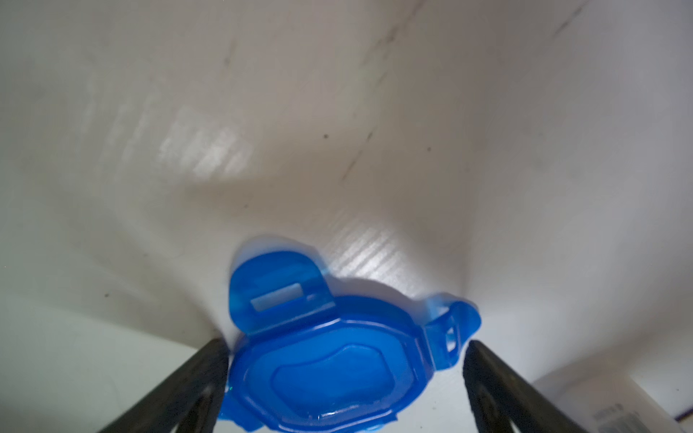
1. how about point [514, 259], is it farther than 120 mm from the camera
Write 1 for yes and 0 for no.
0
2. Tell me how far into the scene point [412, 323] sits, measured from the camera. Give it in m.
0.094 m
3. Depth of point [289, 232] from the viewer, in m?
0.073 m
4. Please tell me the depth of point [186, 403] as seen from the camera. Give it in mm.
72 mm
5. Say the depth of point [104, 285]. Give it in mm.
74 mm
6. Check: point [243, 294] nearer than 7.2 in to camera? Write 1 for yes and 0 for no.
1
